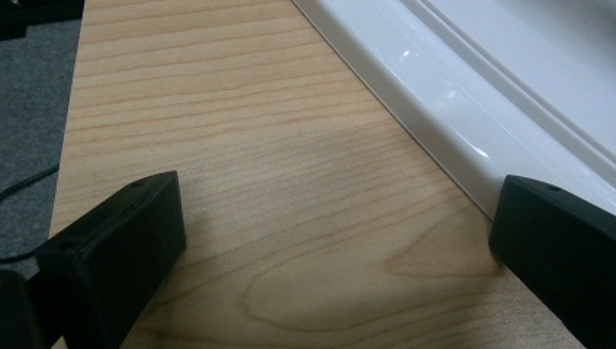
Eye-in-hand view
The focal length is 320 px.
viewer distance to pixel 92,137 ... 113 mm
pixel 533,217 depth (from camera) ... 71 mm
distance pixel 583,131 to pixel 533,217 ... 59 mm
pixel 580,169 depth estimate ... 100 mm
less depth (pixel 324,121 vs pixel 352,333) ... Pixel 352,333
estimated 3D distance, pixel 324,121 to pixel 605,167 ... 92 mm
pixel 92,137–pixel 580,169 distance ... 166 mm
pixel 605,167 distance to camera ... 100 mm
